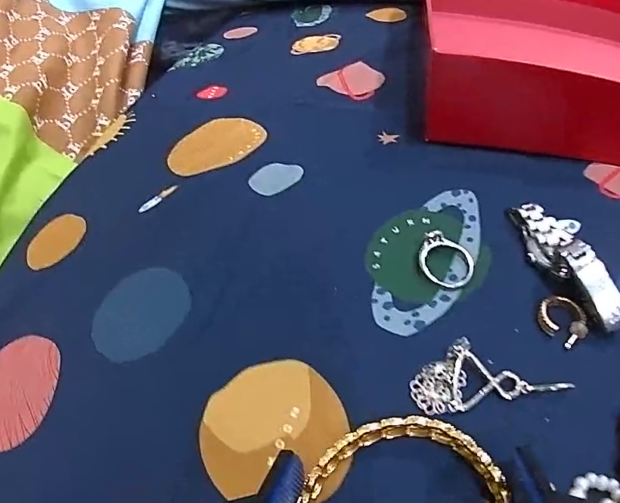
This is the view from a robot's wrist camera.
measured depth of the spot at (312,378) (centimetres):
14
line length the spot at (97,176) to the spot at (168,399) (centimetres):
15
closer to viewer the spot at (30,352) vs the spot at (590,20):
spot at (30,352)
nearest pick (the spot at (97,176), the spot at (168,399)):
spot at (168,399)
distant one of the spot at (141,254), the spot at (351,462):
spot at (141,254)
